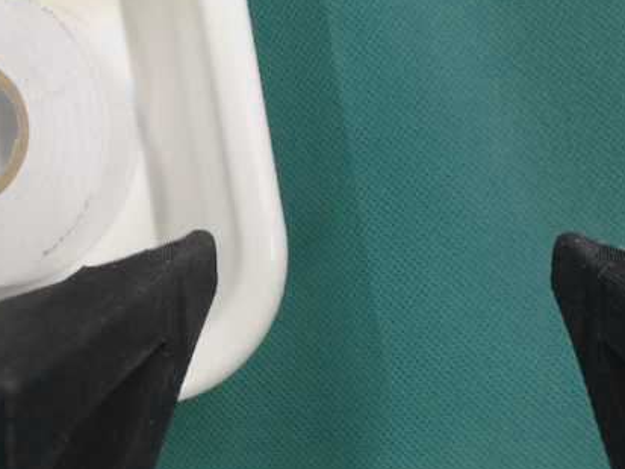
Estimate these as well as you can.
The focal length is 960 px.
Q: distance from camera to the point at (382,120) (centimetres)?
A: 23.2 cm
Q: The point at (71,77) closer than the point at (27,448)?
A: No
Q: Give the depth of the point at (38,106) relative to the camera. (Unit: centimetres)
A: 22.7 cm
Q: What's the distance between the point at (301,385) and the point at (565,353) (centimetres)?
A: 6.3 cm
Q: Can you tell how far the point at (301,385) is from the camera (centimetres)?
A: 23.4 cm
